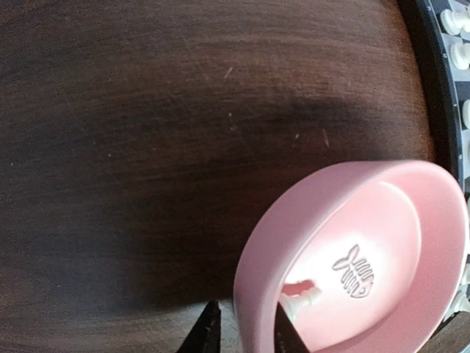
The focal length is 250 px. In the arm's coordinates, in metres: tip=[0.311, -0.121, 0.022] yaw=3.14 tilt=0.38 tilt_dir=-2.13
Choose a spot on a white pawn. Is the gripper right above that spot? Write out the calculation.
White pawn: at (292, 304)
Going straight down, the gripper lands at: (244, 311)
Gap right in the picture ≈ 0.024 m
Gap up in the picture ≈ -0.005 m (as if seen from straight overhead; perspective puts the point's pixel above the landing spot)
Picture right, in the arm's axes = (cos(yaw), sin(yaw)) = (cos(3.14), sin(3.14)) = (-1.000, 0.002)
Picture up, in the arm's axes = (-sin(yaw), cos(yaw)) = (-0.002, -1.000)
Move = gap right * picture right + gap up * picture up = 0.024 * (-1.000, 0.002) + (-0.005) * (-0.002, -1.000) = (-0.024, 0.005) m
Target = tip + move = (0.311, -0.121) + (-0.024, 0.005) = (0.287, -0.116) m
Length of the move = sqrt((-0.024)^2 + 0.005^2) = 0.025 m
Lined up (within 0.02 m)? 0.025 >= 0.02, so no
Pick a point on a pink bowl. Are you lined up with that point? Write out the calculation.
Pink bowl: at (371, 233)
Going straight down, the gripper lands at: (244, 311)
Gap right in the picture ≈ 0.066 m
Gap up in the picture ≈ 0.026 m
Picture right, in the arm's axes = (cos(yaw), sin(yaw)) = (cos(3.14), sin(3.14)) = (-1.000, 0.002)
Picture up, in the arm's axes = (-sin(yaw), cos(yaw)) = (-0.002, -1.000)
Move = gap right * picture right + gap up * picture up = 0.066 * (-1.000, 0.002) + 0.026 * (-0.002, -1.000) = (-0.066, -0.026) m
Target = tip + move = (0.311, -0.121) + (-0.066, -0.026) = (0.245, -0.147) m
Length of the move = sqrt((-0.066)^2 + (-0.026)^2) = 0.071 m
Lined up (within 0.02 m)? 0.071 >= 0.02, so no
